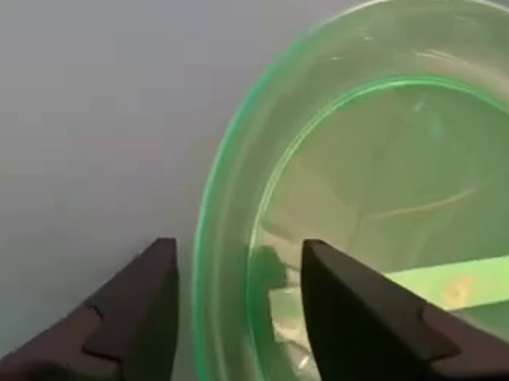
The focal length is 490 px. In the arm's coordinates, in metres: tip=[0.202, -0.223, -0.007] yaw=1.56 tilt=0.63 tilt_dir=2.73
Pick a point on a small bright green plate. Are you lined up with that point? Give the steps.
Small bright green plate: at (428, 220)
Spot straight below the gripper: (225, 276)
Offset right in the picture ≈ 0.061 m
Offset up in the picture ≈ 0.018 m
Picture right, in the arm's axes = (cos(yaw), sin(yaw)) = (cos(1.56), sin(1.56)) = (0.011, 1.000)
Picture up, in the arm's axes = (-sin(yaw), cos(yaw)) = (-1.000, 0.011)
Move = offset right × picture right + offset up × picture up = 0.061 × (0.011, 1.000) + 0.018 × (-1.000, 0.011) = (-0.017, 0.061) m
New position = tip + move = (0.202, -0.223) + (-0.017, 0.061) = (0.185, -0.162) m
Distance to move = √((-0.017)² + 0.061²) = 0.063 m
Lined up (within 0.02 m)? 0.063 ≥ 0.02, so no
